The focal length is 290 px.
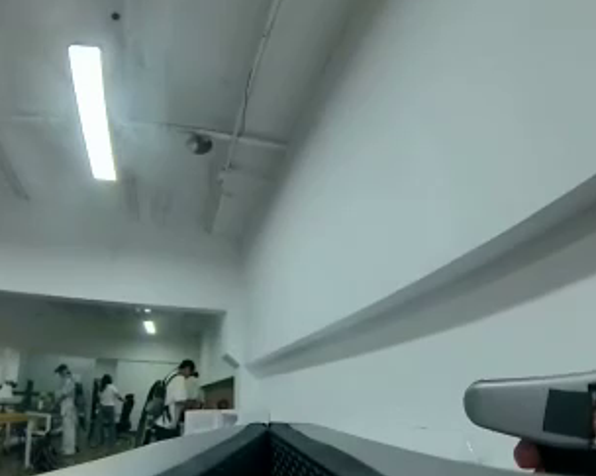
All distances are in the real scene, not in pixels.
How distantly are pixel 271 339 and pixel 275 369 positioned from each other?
475 millimetres

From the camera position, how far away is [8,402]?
222.6 centimetres

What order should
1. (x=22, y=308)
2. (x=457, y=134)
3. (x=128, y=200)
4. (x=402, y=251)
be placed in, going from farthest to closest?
1. (x=22, y=308)
2. (x=128, y=200)
3. (x=402, y=251)
4. (x=457, y=134)

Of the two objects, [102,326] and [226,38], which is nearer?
[226,38]

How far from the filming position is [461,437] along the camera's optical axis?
0.80 meters

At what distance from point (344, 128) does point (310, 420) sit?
1.80m

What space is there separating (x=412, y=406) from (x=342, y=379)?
546 millimetres

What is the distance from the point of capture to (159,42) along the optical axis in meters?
1.75

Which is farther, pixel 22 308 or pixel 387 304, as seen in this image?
pixel 22 308

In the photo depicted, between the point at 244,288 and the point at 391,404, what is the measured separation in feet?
7.66

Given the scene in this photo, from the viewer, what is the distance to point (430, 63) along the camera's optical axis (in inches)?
40.32

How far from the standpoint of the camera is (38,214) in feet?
9.20

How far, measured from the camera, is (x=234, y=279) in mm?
3388

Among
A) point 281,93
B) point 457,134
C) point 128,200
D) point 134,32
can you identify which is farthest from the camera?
point 128,200

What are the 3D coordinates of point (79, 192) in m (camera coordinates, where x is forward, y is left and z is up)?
(2.940, 2.518, 0.599)

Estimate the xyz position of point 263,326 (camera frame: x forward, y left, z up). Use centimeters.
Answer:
(242.1, 28.6, -74.8)

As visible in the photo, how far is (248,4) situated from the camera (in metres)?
1.64

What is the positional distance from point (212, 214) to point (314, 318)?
212.8 centimetres

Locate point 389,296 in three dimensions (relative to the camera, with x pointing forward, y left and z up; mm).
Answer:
(1092, -347, -217)

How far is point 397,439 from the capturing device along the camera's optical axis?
41.30 inches

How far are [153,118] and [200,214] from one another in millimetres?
1325

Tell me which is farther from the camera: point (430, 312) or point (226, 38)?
point (226, 38)

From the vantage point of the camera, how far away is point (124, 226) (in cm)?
317.8
